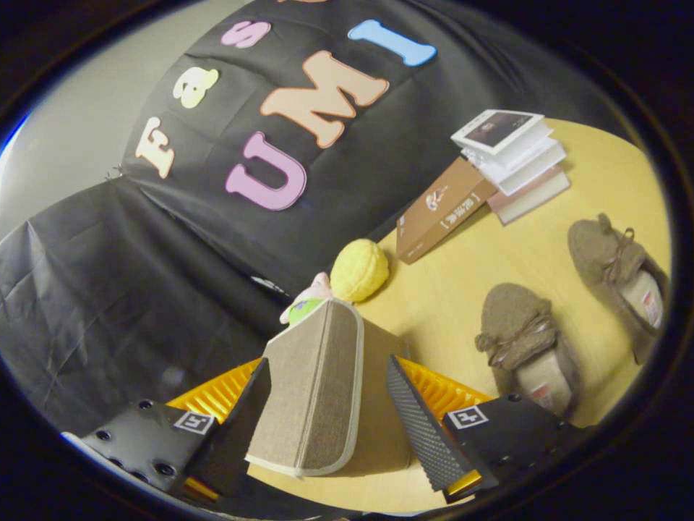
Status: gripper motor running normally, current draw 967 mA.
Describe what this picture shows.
A two-jawed gripper with black and orange fingers is positioned around a grey-brown fabric box on a light wooden table, with brown slippers, books and a yellow plush ball nearby and colourful letters on a black cloth behind.
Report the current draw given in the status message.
The gripper motor's current draw is 967 mA.
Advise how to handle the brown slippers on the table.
Grip each slipper gently by its side or heel edge, taking care not to pull on the bow.
Which of the yellow ball at (360,270) and the box at (314,391) is the camera farther from?
the yellow ball
How far are the surface at (387,418) and the counter at (441,289) from each other in mm?
277 mm
